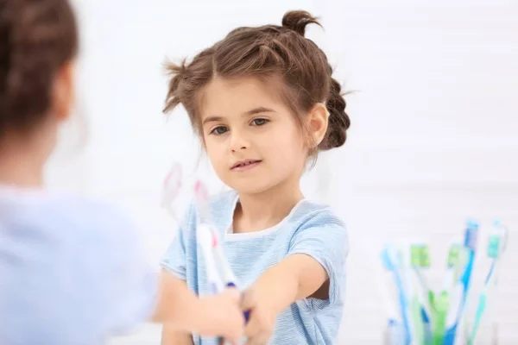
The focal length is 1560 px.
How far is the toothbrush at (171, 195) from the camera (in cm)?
160.9
